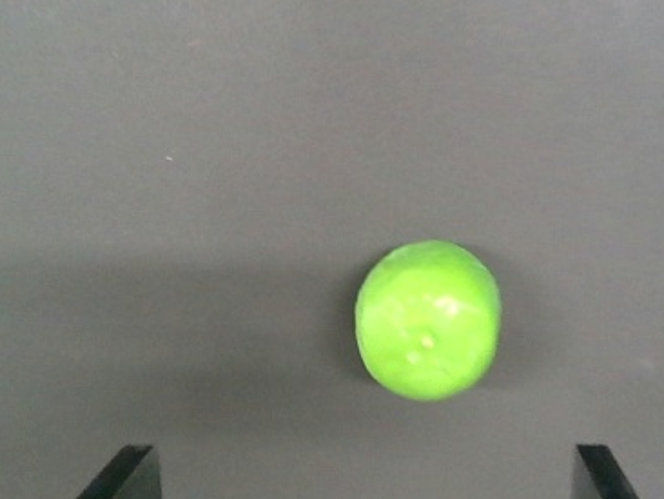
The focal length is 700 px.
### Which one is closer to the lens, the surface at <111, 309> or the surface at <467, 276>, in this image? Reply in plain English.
The surface at <467, 276>, it seems.

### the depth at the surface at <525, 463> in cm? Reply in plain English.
The surface at <525, 463> sits about 40.9 cm away.

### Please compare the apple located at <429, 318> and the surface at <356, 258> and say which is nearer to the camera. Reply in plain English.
The apple located at <429, 318> is closer.

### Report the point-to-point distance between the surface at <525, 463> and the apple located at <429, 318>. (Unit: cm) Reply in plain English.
About 14.1 cm.

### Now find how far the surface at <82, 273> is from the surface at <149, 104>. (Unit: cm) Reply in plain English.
roughly 10.6 cm

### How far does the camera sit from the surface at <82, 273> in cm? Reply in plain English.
It's about 42.0 cm away.

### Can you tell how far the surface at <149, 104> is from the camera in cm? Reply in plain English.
The camera is 39.3 cm from the surface at <149, 104>.

